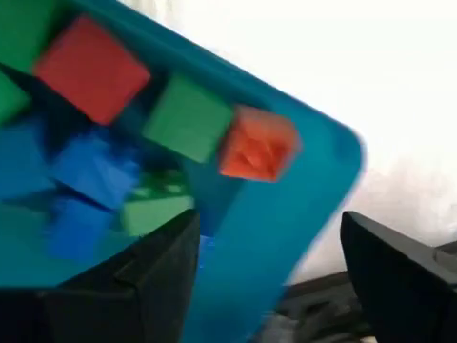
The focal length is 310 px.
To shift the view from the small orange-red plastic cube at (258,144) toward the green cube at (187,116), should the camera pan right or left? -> Left.
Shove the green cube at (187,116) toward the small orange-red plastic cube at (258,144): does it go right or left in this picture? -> Right.
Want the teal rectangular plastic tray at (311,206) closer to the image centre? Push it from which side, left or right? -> Right.
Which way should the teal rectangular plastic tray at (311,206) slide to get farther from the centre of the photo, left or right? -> Right.
